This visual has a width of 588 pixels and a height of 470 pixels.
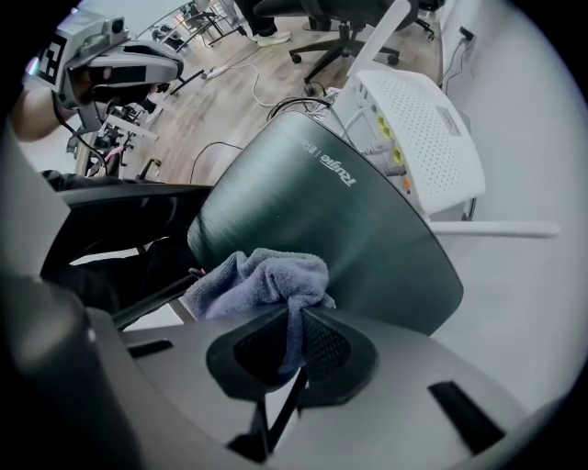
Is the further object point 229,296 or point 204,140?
point 204,140

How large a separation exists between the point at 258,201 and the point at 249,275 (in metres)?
0.06

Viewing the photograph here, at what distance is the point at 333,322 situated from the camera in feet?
0.23

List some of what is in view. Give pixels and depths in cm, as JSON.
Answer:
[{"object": "slick-looking router", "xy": [340, 220], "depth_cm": 9.6}]

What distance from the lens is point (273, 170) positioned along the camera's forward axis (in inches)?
4.03

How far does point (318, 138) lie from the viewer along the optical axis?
95 mm

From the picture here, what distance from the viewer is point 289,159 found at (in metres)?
0.10

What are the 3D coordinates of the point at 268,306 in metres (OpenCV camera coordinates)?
(-0.022, 0.055, 0.098)

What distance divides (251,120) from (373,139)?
30.05 inches

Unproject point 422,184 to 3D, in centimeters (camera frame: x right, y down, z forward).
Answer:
(11.0, -4.4, 9.4)

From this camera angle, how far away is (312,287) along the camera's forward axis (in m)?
0.10

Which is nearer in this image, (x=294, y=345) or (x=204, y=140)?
(x=294, y=345)

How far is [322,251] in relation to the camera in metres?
0.10

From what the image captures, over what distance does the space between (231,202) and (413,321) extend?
192mm

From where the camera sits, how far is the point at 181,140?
0.73m

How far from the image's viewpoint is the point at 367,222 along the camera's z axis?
9.2 centimetres
